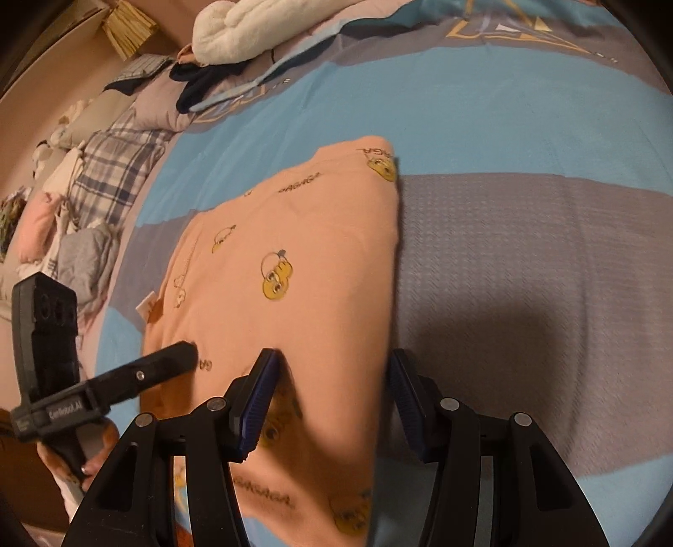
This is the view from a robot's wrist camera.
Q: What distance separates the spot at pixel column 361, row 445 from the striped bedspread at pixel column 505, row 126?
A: Around 21.6cm.
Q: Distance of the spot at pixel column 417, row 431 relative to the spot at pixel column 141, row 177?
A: Around 91.7cm.
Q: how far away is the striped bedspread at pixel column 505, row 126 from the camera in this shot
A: Around 13.0cm.
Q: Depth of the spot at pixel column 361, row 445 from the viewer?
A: Around 9.1cm.
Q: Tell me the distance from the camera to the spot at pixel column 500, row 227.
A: Around 11.1cm.
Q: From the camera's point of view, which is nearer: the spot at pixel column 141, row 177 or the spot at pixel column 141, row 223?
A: The spot at pixel column 141, row 223.
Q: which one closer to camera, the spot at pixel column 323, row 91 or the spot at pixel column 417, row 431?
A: The spot at pixel column 417, row 431.
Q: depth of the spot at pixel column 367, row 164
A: Around 13.3cm.
